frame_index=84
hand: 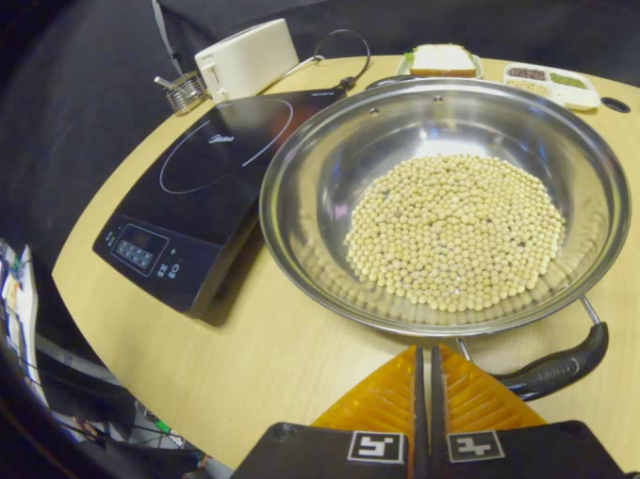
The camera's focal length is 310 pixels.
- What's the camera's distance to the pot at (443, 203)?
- 23.5 cm.
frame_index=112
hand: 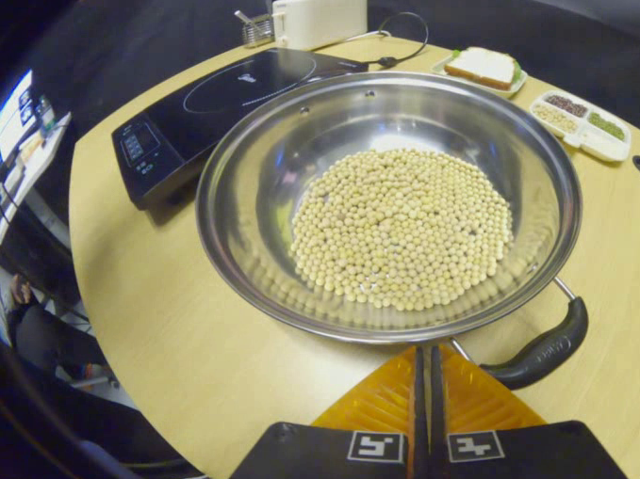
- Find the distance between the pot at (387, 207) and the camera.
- 24.0 cm.
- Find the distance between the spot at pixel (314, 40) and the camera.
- 51.8 cm.
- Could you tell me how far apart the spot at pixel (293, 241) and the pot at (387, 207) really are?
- 8.2 cm.
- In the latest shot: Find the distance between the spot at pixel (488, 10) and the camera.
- 41.1 cm.
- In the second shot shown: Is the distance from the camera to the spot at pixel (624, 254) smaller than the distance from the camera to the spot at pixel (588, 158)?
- Yes.
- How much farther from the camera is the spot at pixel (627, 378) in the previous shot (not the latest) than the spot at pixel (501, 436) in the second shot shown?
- 5.1 cm.
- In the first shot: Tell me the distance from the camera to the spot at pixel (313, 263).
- 21.1 cm.
